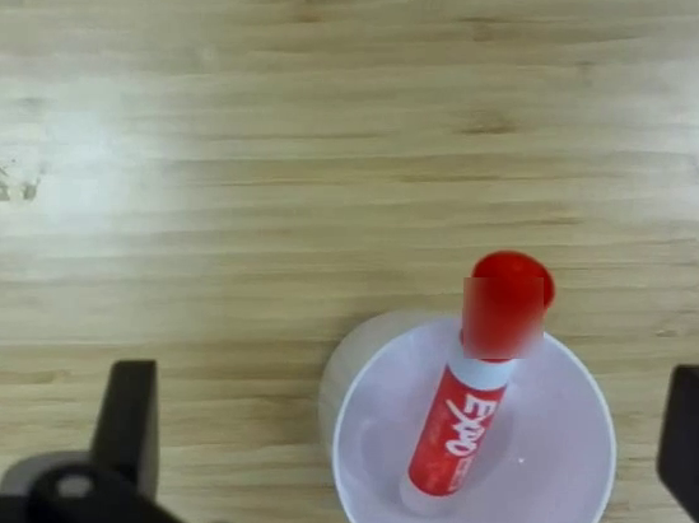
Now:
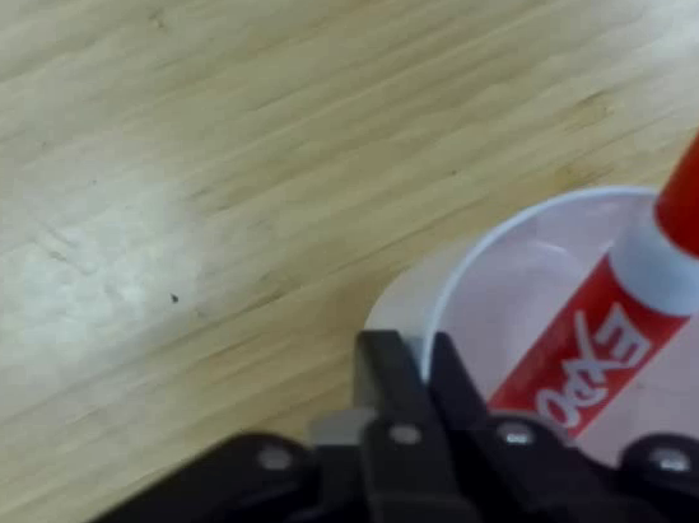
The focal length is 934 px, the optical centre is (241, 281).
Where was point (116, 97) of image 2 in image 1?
out of view
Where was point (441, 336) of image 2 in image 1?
on the gripper
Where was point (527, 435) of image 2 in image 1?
on the gripper
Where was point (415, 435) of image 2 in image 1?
on the gripper
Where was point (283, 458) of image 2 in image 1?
on the gripper
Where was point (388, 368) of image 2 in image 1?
on the gripper
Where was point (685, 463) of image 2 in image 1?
on the gripper
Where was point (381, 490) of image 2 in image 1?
on the gripper
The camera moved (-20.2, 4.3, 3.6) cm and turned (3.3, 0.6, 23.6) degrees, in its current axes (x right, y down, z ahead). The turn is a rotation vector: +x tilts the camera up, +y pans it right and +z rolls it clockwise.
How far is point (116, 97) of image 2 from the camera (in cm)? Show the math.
Match in image 1: out of view, so can't triangulate
Depth by eye ~ 28.4 cm
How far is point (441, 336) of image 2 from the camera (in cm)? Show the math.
Match in image 1: it moves with the camera, so can't triangulate
Depth by eye ~ 16.4 cm
